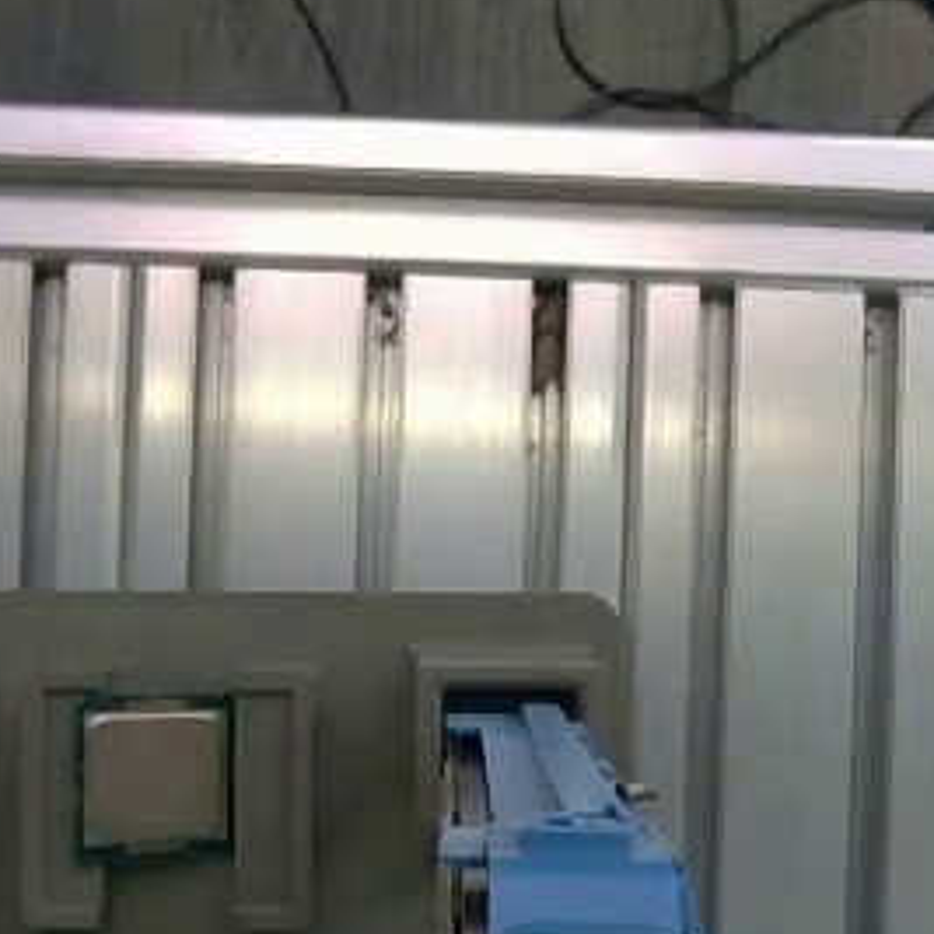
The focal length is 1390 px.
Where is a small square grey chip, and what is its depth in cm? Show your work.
Location: (152, 760)
Endpoints: (82, 776), (225, 776)
Size in the image = 225 - 82 = 143 px
Physical size ≈ 3.2 cm
Depth = focal length · physical size / size in the image = 1390 · 3.2 / 143 = 31.1 cm
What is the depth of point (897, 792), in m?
0.333
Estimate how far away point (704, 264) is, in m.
0.335
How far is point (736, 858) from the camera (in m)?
0.332
